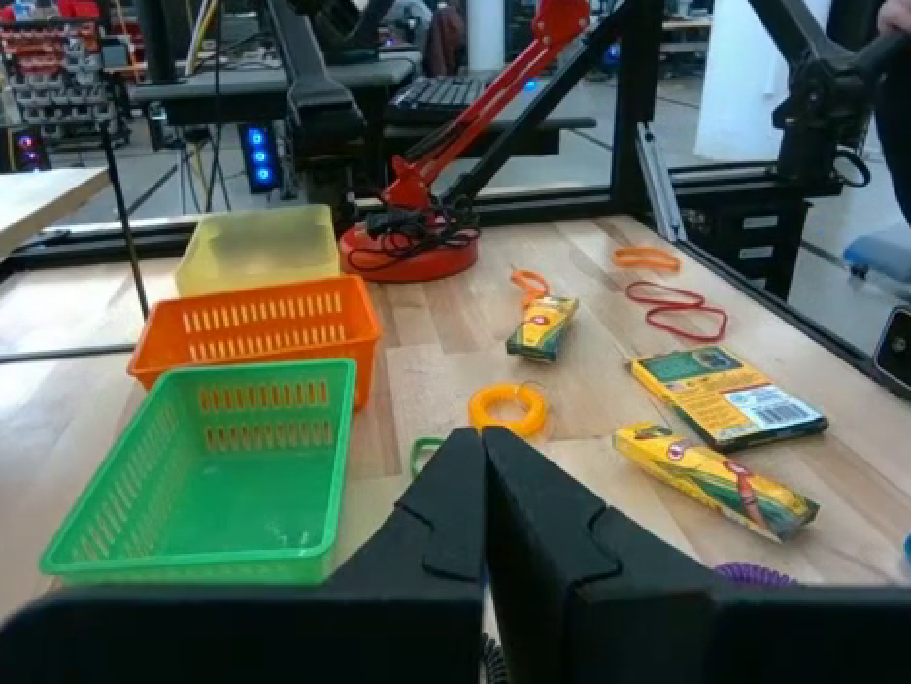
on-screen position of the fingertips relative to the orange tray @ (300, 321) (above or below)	below
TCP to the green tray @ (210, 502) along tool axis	7.8 in
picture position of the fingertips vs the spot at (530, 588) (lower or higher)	higher
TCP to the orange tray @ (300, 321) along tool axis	14.1 in
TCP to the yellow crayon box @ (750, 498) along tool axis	6.1 in
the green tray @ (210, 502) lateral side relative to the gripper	left
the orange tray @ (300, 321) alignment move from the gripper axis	left: 4.2 in, then down: 3.7 in
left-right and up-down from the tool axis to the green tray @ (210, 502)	left: 5.1 in, then down: 5.8 in
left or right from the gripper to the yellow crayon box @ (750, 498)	right
